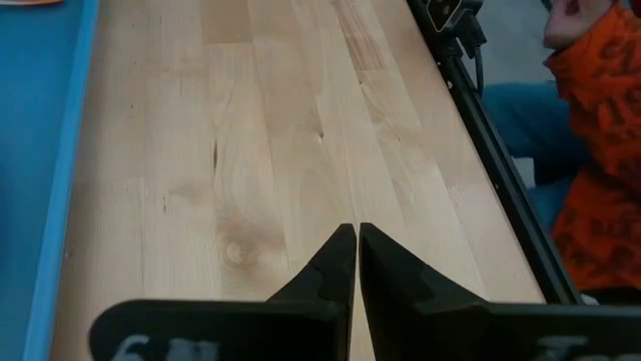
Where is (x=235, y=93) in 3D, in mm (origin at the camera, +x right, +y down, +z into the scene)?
(-80, -82, 296)

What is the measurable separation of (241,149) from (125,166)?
0.088 meters

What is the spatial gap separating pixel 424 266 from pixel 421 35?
0.378 m

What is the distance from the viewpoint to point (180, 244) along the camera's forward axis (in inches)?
8.95

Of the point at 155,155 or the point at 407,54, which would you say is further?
the point at 407,54

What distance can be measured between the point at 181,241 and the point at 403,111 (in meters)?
0.232

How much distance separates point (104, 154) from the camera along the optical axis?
0.808ft

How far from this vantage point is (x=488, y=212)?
0.942ft

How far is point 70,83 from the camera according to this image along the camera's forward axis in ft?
0.804

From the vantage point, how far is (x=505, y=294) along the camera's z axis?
255mm

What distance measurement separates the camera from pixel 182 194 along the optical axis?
244 millimetres

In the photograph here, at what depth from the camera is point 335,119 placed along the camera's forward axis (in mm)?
302

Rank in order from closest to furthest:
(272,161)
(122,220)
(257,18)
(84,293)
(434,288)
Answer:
(434,288) → (84,293) → (122,220) → (272,161) → (257,18)

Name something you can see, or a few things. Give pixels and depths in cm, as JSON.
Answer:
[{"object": "table", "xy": [441, 191], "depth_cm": 28.8}]

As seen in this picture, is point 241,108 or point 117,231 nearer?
point 117,231

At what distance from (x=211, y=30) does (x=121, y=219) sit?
207 mm

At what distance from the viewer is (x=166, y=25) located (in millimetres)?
318

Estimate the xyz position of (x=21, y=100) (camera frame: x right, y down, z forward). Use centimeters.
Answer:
(-23.8, -6.5, 25.3)
